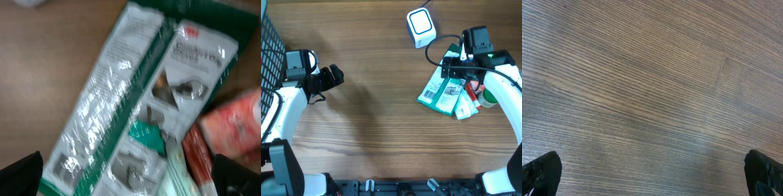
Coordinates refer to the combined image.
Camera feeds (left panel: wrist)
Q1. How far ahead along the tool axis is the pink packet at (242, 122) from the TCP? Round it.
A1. The pink packet at (242, 122): 0.08 metres.

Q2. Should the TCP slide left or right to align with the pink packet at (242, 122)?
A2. Right, as far as I can tell.

